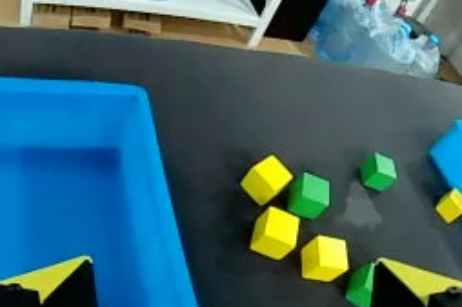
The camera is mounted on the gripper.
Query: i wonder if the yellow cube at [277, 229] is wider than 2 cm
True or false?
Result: True.
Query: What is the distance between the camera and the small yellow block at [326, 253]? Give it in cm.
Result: 30.9 cm.
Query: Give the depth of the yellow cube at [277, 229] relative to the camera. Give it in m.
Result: 0.306 m.
